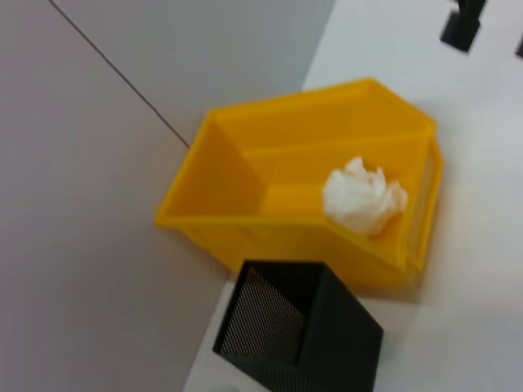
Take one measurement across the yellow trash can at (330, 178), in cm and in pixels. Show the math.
Physical size ≈ 23.4 cm
Edges: (185, 156), (436, 195)
Size in the image = √((436 - 185)² + (195 - 156)²) = 254 px
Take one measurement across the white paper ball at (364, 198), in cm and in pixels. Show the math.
Physical size ≈ 6.7 cm
Edges: (328, 176), (392, 216)
Size in the image = √((392 - 328)² + (216 - 176)²) = 75 px
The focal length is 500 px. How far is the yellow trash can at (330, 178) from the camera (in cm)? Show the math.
Depth = focal length × physical size / size in the image = 500 × 23.4 / 254 = 46.1 cm
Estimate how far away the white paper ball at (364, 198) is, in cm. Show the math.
Depth = focal length × physical size / size in the image = 500 × 6.7 / 75 = 44.7 cm
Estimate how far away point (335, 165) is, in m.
0.498
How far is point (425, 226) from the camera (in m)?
0.405
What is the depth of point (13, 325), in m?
0.357
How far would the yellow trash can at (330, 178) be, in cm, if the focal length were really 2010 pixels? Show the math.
Depth = focal length × physical size / size in the image = 2010 × 23.4 / 254 = 185.2 cm
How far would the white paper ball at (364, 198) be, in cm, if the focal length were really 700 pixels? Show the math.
Depth = focal length × physical size / size in the image = 700 × 6.7 / 75 = 62.5 cm
